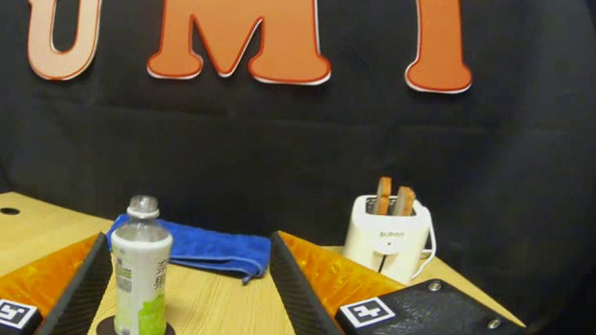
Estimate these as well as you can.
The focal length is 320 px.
Identify whichever of point 306,11 and point 88,276 lies farther from the camera. -> Checking point 306,11 against point 88,276, the farther from the camera turns out to be point 306,11.
From where this photo was taken, how far away is point 22,36? -> The camera depth at point 22,36 is 0.472 m.
What's the distance to point 370,291 from the camera position? -> Seen from the camera, point 370,291 lies at a depth of 0.105 m.
How far do you reckon point 22,36 is from point 88,276? -> Between point 22,36 and point 88,276, the distance is 0.807 m.
Kindly provide the distance between point 375,196 and point 306,11. -> Going straight from point 375,196 to point 306,11 covers 0.388 m.
distance camera point 422,118 -> Point 422,118 appears at a camera distance of 0.529 m.
